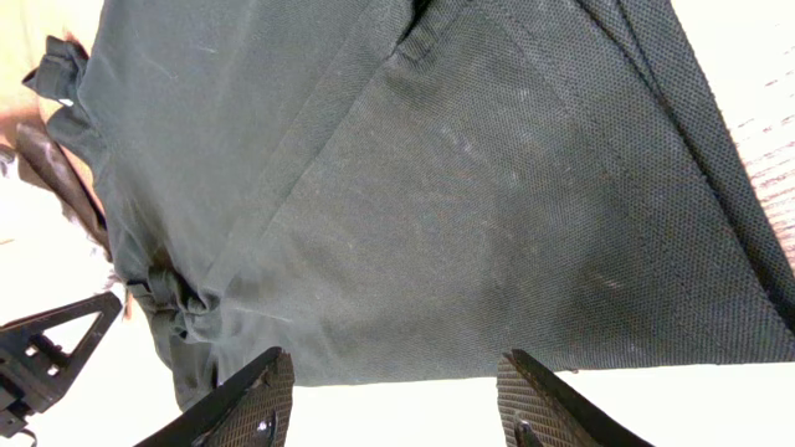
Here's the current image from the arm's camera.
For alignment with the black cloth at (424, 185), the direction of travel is right.
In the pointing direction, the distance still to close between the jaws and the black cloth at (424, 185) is 8.2 centimetres.
